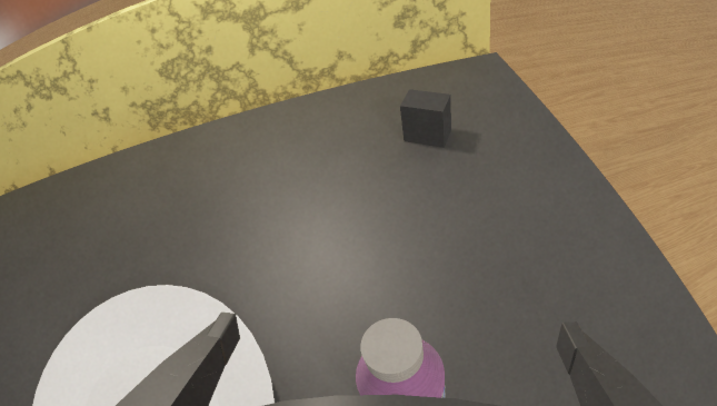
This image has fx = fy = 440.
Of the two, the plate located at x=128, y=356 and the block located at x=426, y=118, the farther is the block.
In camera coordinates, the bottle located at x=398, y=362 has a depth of 200 millimeters.
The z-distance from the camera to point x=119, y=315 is 394 millimeters.
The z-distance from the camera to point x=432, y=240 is 418 millimeters.
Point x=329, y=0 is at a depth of 575 millimeters.
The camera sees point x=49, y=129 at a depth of 608 millimeters.
